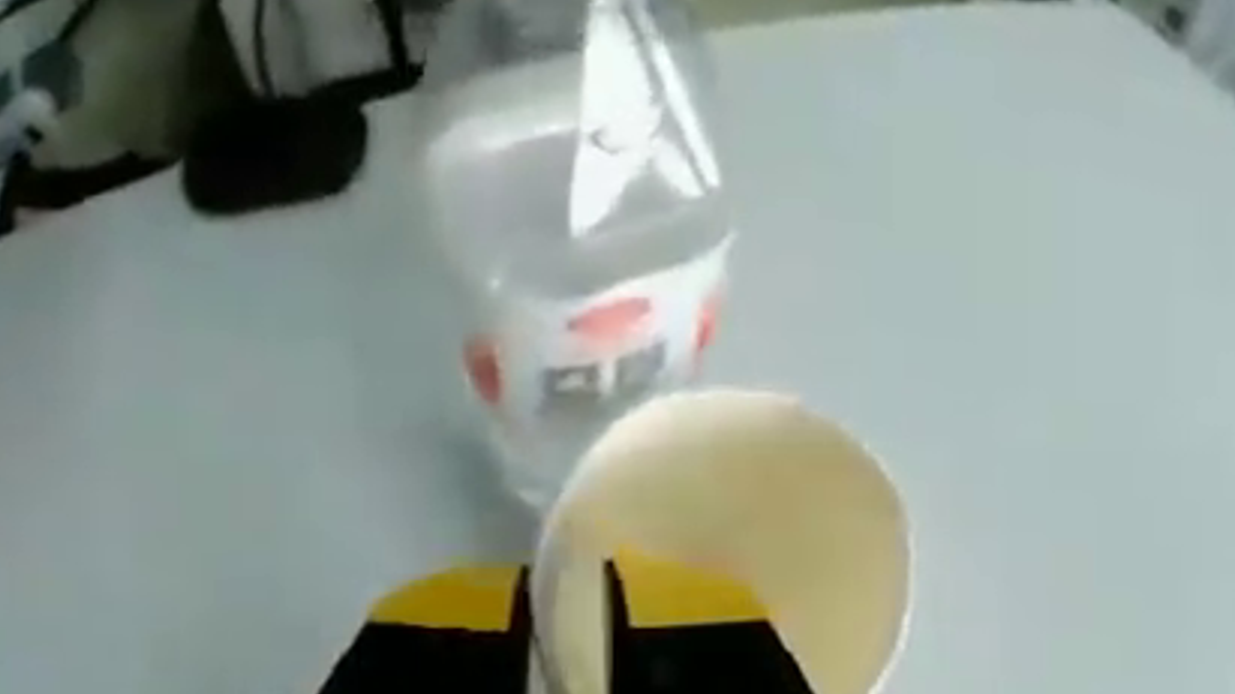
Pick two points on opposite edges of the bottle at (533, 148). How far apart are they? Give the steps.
Actual size ~ 4.6 cm
Endpoints: (424, 161), (707, 129)
Apparent size = sqrt((707 - 424)**2 + (161 - 129)**2) = 285 px
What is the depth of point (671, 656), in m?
0.076
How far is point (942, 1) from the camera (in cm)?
220.5
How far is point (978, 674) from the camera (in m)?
0.131
